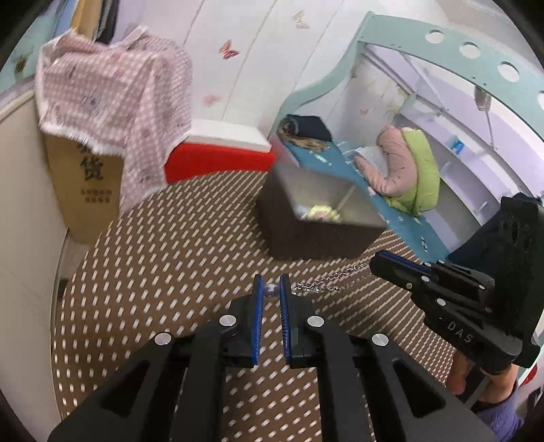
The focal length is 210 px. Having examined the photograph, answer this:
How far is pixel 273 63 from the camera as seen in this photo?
1063mm

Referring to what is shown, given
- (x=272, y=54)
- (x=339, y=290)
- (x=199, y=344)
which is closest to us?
(x=199, y=344)

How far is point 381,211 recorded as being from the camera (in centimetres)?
116.4

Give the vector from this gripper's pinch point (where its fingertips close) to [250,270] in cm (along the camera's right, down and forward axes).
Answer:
(-2.3, 0.7, 7.6)

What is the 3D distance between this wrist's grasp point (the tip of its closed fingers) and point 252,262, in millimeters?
86

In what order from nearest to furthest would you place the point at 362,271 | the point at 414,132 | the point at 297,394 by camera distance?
the point at 297,394 < the point at 362,271 < the point at 414,132

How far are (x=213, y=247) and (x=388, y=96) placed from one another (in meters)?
2.07

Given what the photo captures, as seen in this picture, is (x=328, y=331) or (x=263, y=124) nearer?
(x=328, y=331)

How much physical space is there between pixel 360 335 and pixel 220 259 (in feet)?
0.56

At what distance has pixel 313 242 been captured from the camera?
21.8cm

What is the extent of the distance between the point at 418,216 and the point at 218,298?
180.2 centimetres

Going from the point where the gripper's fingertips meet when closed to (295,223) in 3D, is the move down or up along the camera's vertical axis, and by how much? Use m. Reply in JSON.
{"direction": "up", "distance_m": 0.038}

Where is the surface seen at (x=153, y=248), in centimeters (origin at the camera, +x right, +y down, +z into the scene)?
(-11.5, 2.0, 18.0)

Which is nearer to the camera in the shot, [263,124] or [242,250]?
[242,250]

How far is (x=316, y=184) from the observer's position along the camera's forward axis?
0.28 metres

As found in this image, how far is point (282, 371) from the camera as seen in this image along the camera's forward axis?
14.6 cm

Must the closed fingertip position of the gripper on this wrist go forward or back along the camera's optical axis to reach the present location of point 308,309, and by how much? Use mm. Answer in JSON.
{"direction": "back", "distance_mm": 42}

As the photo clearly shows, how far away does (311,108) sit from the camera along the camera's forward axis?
140.6 centimetres

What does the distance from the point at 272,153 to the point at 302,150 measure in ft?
0.64

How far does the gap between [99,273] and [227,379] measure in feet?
0.46

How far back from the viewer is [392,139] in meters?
1.27

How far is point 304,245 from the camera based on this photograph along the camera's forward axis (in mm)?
217

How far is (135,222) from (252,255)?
5.16 inches

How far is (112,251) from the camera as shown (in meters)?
0.15

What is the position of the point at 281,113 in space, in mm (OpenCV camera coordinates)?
(60, -825, 1365)

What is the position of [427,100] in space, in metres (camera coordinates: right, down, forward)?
(1.493, -1.234, 1.339)
